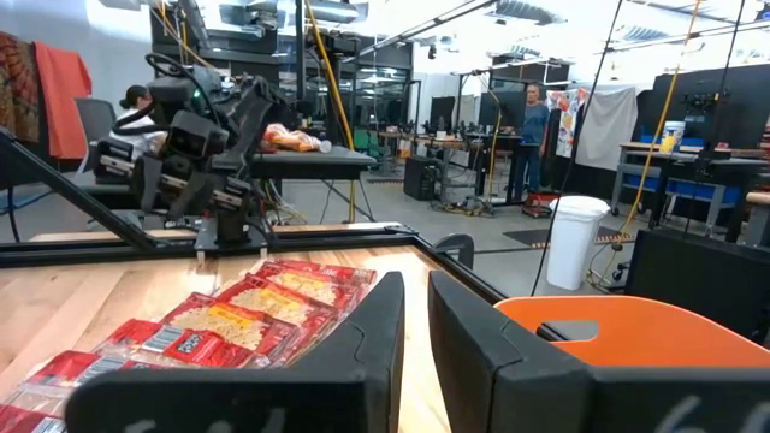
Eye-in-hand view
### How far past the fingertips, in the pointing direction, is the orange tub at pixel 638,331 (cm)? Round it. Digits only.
20

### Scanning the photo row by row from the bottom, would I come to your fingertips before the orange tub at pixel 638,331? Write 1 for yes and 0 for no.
0

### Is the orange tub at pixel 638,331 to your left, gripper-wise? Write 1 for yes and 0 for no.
0

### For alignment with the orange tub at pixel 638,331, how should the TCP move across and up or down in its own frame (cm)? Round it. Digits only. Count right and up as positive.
(22, -16)

